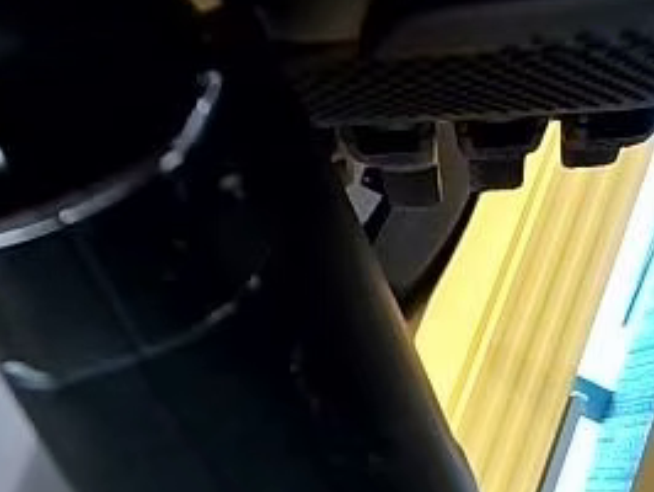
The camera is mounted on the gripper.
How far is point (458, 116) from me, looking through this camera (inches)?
3.0 inches

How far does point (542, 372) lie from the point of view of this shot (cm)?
31.5 centimetres

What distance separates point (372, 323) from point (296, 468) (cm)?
1.5 centimetres

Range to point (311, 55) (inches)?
2.6 inches

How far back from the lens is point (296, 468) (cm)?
6.6 centimetres

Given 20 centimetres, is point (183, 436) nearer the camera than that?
yes

